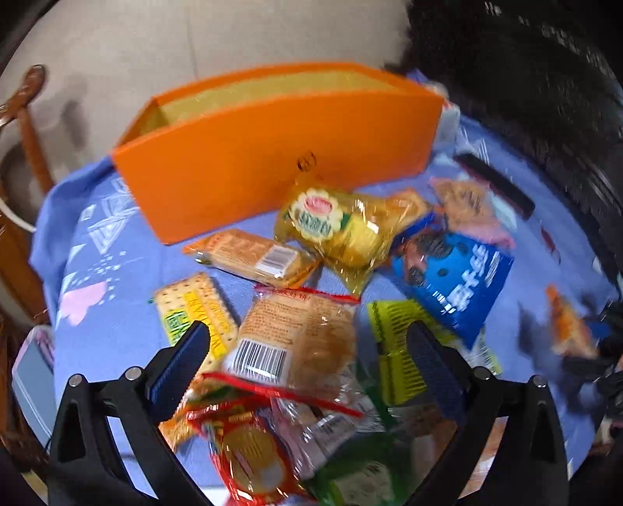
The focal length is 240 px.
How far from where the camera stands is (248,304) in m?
0.18

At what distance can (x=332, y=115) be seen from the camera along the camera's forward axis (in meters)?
0.18

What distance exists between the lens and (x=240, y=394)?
0.416ft

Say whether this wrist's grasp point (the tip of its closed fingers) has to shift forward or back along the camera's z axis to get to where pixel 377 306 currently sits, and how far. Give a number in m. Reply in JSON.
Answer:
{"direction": "forward", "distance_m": 0.047}

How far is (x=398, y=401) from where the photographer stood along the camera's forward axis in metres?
0.13

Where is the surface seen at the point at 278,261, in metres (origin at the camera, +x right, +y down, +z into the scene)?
(-0.021, 0.004, 0.173)

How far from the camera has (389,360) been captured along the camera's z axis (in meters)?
0.15

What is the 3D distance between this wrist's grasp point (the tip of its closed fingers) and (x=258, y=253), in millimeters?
72

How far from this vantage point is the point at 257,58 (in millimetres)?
354

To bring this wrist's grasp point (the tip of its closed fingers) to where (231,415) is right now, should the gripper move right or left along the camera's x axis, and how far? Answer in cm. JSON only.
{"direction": "left", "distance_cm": 4.6}

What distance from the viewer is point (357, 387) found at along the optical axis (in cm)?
12.7

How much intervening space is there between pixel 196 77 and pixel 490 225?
539 millimetres

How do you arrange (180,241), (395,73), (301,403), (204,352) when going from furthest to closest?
(395,73)
(180,241)
(301,403)
(204,352)

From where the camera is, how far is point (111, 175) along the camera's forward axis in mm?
328

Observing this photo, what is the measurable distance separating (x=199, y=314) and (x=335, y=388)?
0.10 metres

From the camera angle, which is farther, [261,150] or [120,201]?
[120,201]

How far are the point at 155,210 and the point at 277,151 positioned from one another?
0.12m

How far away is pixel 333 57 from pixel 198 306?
21.81 inches

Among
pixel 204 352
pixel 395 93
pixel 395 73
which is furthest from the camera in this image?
pixel 395 73

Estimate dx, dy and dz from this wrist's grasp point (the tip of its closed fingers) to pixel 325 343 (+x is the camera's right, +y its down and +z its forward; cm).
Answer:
(1.1, 1.6, 0.3)

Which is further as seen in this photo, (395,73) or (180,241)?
(395,73)

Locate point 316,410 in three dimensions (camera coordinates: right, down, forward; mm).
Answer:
(5, 87, 116)

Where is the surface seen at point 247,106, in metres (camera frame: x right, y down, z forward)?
(-0.045, -0.110, 0.147)

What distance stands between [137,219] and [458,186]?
0.39 metres

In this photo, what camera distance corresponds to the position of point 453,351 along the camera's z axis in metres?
0.08

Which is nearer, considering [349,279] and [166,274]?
[349,279]

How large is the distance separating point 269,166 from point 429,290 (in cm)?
16.2
